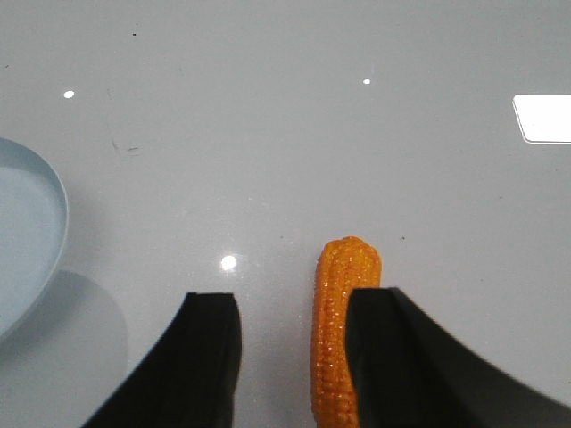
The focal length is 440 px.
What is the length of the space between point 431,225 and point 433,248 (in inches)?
0.89

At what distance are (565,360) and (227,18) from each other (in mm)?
529

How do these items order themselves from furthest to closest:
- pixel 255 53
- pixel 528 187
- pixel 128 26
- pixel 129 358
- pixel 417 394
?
pixel 128 26 > pixel 255 53 > pixel 528 187 > pixel 129 358 > pixel 417 394

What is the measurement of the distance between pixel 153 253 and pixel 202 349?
298 millimetres

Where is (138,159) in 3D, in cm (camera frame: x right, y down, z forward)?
(-14.3, -4.4, 43.9)

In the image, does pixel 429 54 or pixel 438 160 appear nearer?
pixel 438 160

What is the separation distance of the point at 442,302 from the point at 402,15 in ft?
1.295

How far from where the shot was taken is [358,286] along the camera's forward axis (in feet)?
0.967

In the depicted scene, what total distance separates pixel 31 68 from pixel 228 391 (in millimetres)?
591

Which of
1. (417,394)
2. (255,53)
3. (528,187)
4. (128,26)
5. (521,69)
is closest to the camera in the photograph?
(417,394)

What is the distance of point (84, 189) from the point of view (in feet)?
1.375

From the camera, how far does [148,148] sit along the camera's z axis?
1.470 ft

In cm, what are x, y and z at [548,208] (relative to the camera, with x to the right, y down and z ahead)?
(22.0, 0.4, 36.7)

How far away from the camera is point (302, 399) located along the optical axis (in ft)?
0.960

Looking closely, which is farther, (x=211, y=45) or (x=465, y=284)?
(x=211, y=45)

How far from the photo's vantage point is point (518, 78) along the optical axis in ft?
1.542

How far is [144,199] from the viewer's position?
407 millimetres

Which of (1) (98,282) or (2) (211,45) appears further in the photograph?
(2) (211,45)

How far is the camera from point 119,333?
32.7 centimetres

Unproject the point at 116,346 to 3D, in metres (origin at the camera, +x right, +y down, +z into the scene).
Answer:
(-0.120, 0.104, 0.321)

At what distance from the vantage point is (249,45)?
1.801 ft

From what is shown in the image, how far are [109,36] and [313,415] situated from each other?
1.758 ft

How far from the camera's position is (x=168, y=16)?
0.605 m
